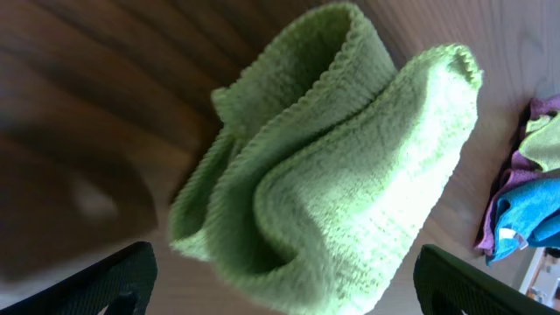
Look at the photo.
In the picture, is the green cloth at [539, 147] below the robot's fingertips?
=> no
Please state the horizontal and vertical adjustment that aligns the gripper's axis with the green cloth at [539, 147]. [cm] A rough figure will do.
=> right by 33 / down by 7
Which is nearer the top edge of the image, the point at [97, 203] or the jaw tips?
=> the point at [97, 203]
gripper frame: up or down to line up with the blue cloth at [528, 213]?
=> down
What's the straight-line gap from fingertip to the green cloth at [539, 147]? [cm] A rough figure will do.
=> 43
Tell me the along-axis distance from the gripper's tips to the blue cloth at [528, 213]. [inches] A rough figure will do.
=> 9
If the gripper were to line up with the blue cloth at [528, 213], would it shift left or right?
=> right
